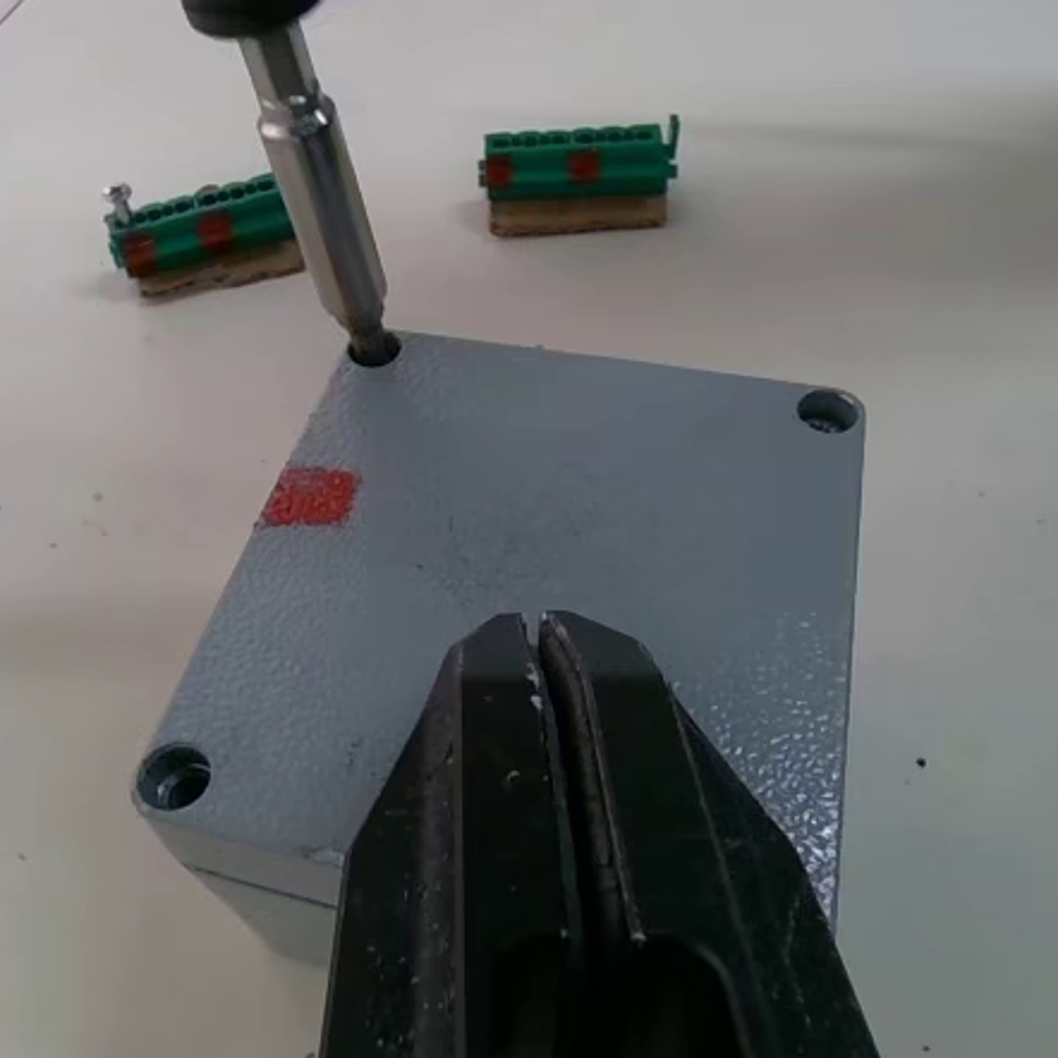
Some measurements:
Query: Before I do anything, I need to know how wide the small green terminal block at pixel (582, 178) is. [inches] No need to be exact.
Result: ~1 inch.
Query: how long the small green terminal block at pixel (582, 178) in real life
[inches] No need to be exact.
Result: ~2 inches.
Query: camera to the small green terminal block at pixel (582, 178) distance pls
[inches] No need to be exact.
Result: ~9 inches.
